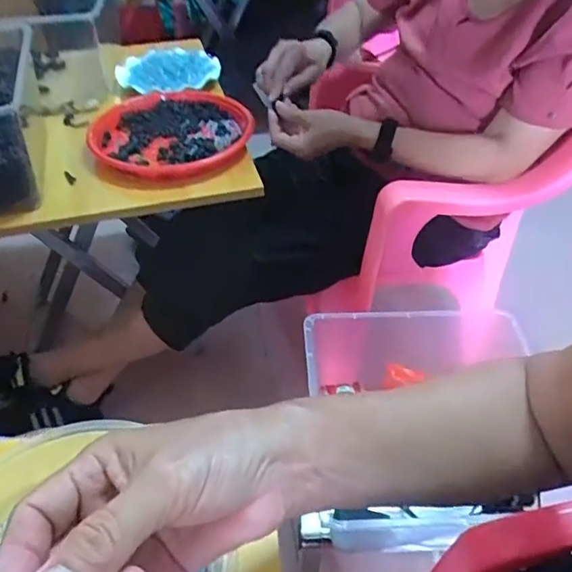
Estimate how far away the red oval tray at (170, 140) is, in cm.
83.3
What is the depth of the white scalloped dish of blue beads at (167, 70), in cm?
100.3
